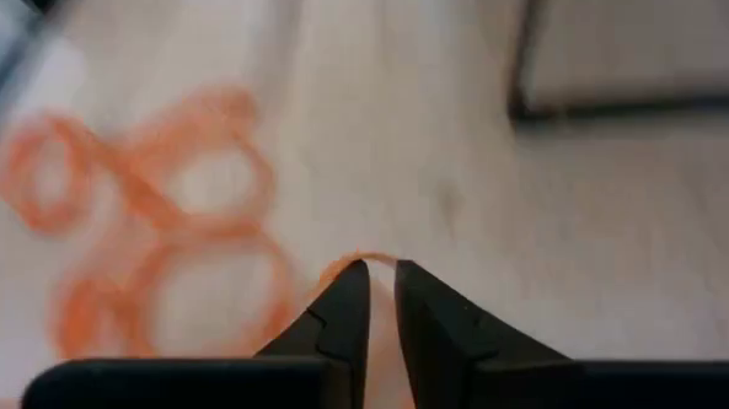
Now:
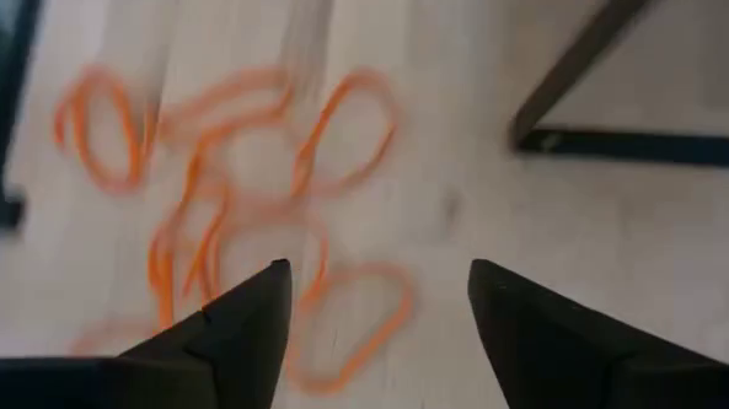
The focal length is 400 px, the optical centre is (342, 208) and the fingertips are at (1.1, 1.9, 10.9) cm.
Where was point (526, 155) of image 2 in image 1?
[528, 131]
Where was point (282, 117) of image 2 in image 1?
[242, 137]
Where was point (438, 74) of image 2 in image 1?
[411, 73]
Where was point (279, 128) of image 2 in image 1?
[238, 148]
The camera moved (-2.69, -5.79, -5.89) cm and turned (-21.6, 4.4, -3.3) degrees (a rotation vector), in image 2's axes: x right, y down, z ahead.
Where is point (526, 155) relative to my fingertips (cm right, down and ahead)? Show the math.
Match in image 1: (528, 131)
Lens distortion: small
Without the rotation = (528, 131) rotated by (21.6, -4.4, 3.3) degrees = (526, -28)
Shift in y = -28 - 155 = -183 px
Pixels from centre = -28 - 208 = -236 px
Depth = (focal length × move down - pixels from centre × move ahead) / shift = (400 × (-5.79) - (-236) × (-5.89)) / (-183) = (-2316 - 1390.04) / (-183) = -3706.04 / (-183) = 20.3 cm
Right of the camera = (x - centre x) × depth / focal length = (526 - 342) × 20.3 / 400 = 9.3 cm
Down from the camera = (y - centre y) × depth / focal length = (155 - 208) × 20.3 / 400 = -2.7 cm
From the fingertips = (right, down, depth) - fingertips = (9.3, -2.7, 20.3) - (1.1, 1.9, 10.9) = (8.2, -4.6, 9.4) cm
Would the fingertips close on that exact spot? no
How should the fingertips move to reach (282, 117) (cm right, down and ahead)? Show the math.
Match in image 1: (242, 137)
Lens distortion: small
Without the rotation = (242, 137) rotated by (21.6, -4.4, 3.3) degrees = (199, -51)
Shift in y = -51 - 117 = -168 px
Pixels from centre = -51 - 208 = -259 px
Depth = (focal length × move down - pixels from centre × move ahead) / shift = (400 × (-5.79) - (-259) × (-5.89)) / (-168) = (-2316 - 1525.51) / (-168) = -3841.51 / (-168) = 22.9 cm
Right of the camera = (x - centre x) × depth / focal length = (282 - 342) × 22.9 / 400 = -3.4 cm
Down from the camera = (y - centre y) × depth / focal length = (117 - 208) × 22.9 / 400 = -5.2 cm
From the fingertips = (right, down, depth) - fingertips = (-3.4, -5.2, 22.9) - (1.1, 1.9, 10.9) = (-4.5, -7.1, 12.0) cm
Would the fingertips close on that exact spot? no
